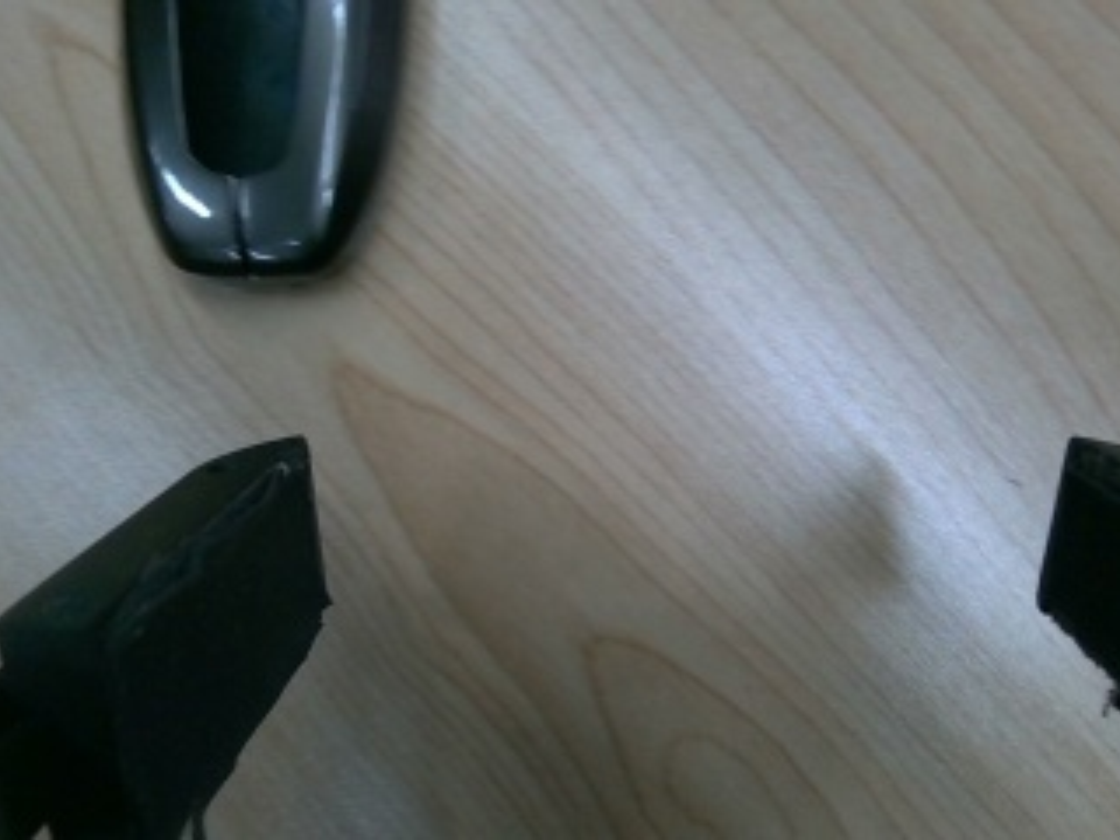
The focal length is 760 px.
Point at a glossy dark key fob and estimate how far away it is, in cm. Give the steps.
Location: (264, 78)
Opposite edges: (138, 138), (386, 138)
Size in the image = 386 - 138 = 248 px
Real size ≈ 3.3 cm
Distance = focal length × real size / size in the image = 760 × 3.3 / 248 = 10.1 cm
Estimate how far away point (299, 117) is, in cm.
10.6
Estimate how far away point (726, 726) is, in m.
0.120
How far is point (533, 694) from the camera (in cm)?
11.8
